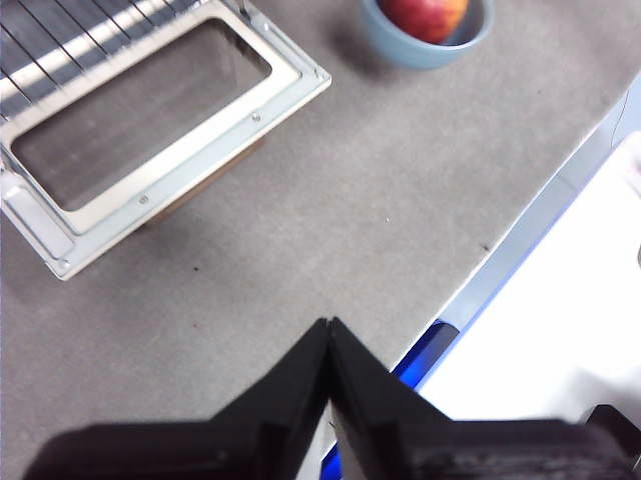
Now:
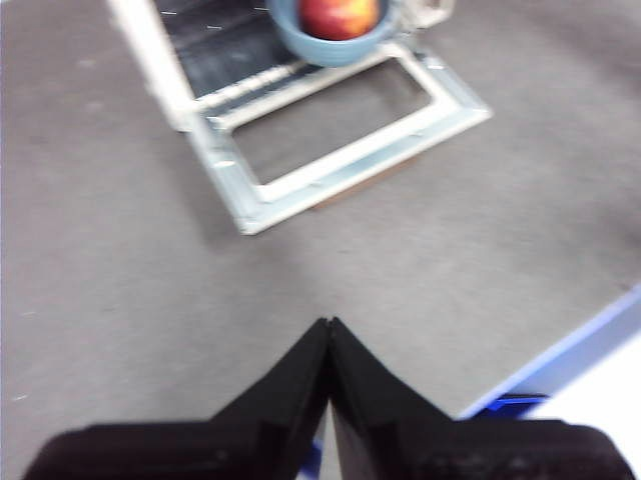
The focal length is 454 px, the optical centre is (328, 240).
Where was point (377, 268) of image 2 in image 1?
[236, 280]
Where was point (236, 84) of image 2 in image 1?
[12, 80]
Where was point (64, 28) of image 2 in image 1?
out of view
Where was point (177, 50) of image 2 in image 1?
out of view
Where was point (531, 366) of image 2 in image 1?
[411, 350]
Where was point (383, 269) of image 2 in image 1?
[243, 280]
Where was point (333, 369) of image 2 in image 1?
on the gripper
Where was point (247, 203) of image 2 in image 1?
[56, 239]
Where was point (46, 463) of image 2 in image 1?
on the gripper
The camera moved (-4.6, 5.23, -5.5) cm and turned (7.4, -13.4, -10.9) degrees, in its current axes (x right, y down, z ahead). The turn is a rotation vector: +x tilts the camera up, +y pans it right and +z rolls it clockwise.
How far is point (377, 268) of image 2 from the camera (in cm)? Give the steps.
Same point in image 1: (236, 280)
Lens distortion: small
Without the rotation = (236, 280) rotated by (-7.4, 13.4, 10.9) degrees = (331, 330)
Parallax in y = 330 − 268 = 62 px
Pixels from centre = 330 − 240 = 90 px
Depth = (focal length × move down − pixels from centre × move ahead) / parallax = (454 × 5.23 − 90 × (-5.5)) / 62 = (2374.42 − (-495)) / 62 = 2869.42 / 62 = 46.3 cm
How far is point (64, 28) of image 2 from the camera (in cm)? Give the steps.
Same point in image 1: out of view, so can't triangulate
Depth by eye ≈ 62.3 cm
